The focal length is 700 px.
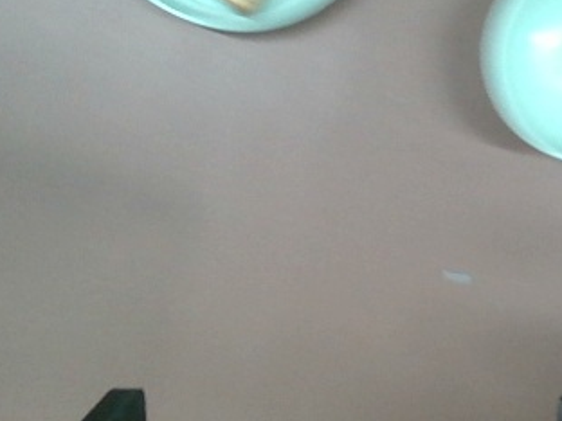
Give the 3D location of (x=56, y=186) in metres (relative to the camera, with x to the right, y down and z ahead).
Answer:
(-0.162, -0.019, 0.545)

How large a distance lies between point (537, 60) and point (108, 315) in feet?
1.188

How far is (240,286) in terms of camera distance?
527 millimetres

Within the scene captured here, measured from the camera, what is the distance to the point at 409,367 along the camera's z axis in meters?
0.509

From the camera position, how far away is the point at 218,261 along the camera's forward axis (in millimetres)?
528

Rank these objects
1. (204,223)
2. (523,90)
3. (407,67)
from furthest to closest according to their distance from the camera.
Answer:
(204,223) → (407,67) → (523,90)

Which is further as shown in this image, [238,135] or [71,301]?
[71,301]

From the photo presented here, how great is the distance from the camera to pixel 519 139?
0.474 m

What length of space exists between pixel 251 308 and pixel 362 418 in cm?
11.5

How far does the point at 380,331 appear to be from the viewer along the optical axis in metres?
0.510

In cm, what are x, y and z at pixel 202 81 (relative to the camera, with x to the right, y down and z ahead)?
(-5.5, -9.3, 51.4)

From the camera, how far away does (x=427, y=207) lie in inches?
19.39

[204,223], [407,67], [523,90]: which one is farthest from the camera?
[204,223]

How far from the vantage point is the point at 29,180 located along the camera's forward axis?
1.802 ft

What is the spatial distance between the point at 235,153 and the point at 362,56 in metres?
0.116

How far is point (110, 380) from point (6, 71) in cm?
24.1

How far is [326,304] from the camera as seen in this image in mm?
515

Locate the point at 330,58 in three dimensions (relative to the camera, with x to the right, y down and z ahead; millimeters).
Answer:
(36, -109, 494)

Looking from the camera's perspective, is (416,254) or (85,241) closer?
(416,254)

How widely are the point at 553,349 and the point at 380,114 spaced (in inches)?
8.32

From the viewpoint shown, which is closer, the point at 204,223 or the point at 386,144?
the point at 386,144

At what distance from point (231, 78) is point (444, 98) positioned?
0.502 feet

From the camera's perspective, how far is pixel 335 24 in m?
0.490
